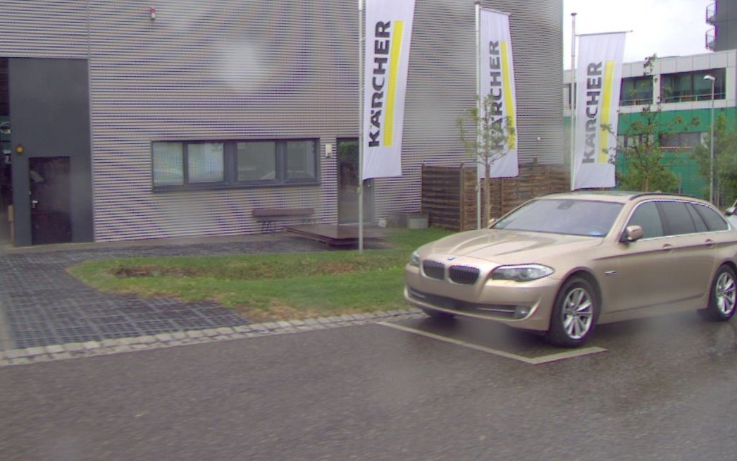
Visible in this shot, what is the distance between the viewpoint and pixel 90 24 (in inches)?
646

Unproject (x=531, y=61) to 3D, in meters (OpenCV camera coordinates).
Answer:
(5.37, -5.47, 24.11)

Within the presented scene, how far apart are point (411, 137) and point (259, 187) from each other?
5.29 m

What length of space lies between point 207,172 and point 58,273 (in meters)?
8.86

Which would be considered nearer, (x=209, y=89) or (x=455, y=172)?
(x=209, y=89)

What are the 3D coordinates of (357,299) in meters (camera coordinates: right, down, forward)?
(-0.15, 0.80, 8.57)

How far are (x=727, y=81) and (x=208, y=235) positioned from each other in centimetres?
5291

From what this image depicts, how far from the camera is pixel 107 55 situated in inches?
659

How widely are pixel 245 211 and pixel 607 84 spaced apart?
10.3 meters

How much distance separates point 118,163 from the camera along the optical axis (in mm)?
17117

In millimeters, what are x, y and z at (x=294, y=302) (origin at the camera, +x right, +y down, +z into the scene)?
(-870, 810, 8140)

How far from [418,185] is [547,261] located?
14488 mm

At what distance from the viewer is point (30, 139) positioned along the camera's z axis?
15911mm

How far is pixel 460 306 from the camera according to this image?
281 inches

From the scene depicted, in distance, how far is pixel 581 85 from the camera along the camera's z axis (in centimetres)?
1950

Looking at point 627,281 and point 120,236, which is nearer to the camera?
point 627,281

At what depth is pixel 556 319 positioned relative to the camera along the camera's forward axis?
6909mm

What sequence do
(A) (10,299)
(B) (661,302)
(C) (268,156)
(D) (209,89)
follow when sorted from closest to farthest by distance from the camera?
(A) (10,299), (B) (661,302), (D) (209,89), (C) (268,156)

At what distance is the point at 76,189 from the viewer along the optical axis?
54.6ft

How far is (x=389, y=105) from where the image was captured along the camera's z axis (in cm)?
1532

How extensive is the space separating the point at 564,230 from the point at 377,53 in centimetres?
831

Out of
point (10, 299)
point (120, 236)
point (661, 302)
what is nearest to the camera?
point (10, 299)
